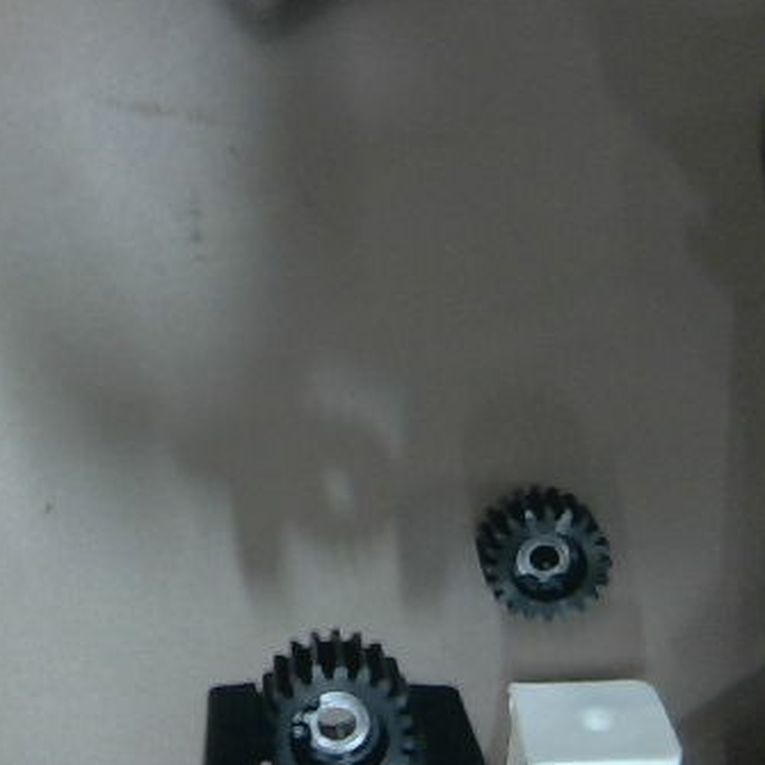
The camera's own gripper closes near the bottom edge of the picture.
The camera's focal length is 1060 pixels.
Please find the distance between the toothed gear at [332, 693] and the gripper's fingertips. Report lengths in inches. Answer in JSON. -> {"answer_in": 0.6}
